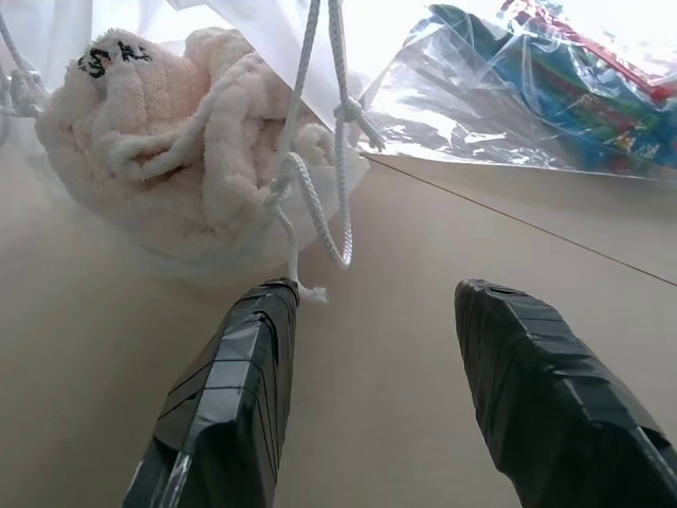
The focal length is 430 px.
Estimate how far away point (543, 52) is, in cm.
31.0
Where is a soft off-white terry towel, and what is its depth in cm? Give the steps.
Location: (159, 138)
Opposite edges: (75, 61), (269, 191)
Span in pixels = √((269 - 75)² + (191 - 61)²) = 234 px
Physical span ≈ 8.1 cm
Distance from the camera = focal length · physical span / span in pixels = 430 · 8.1 / 234 = 14.9 cm
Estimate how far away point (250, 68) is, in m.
0.149
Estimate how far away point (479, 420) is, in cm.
8.5
